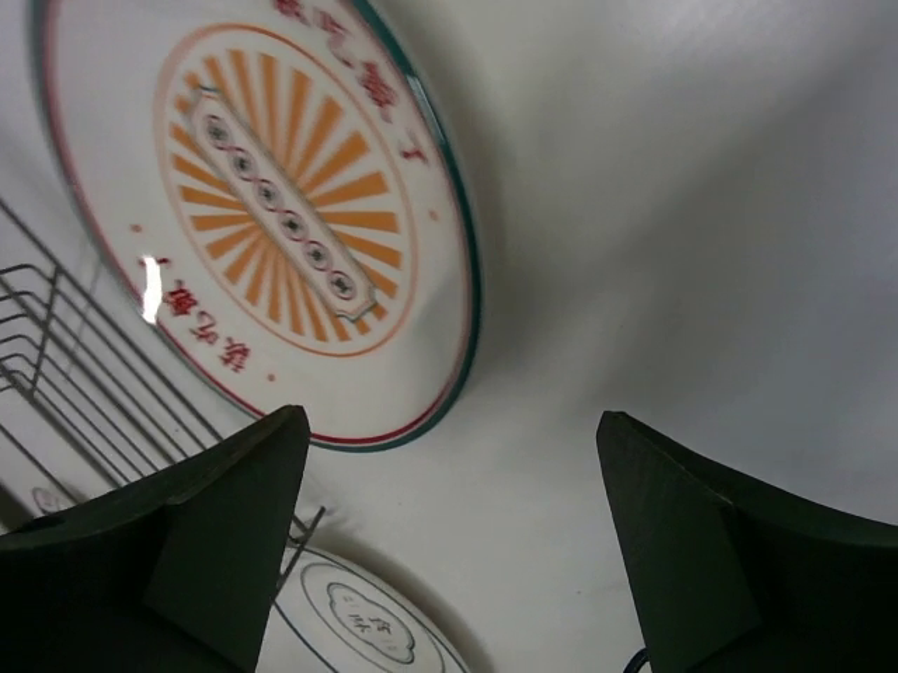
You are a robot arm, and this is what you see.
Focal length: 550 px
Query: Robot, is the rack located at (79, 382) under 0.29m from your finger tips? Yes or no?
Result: No
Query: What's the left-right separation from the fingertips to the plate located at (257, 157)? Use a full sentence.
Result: The left-right offset of the plate located at (257, 157) with respect to the end effector is 0.069m left.
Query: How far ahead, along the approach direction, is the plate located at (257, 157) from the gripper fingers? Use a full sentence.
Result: Projected onto the approach axis, the distance from the fingertips to the plate located at (257, 157) comes to 0.100m.
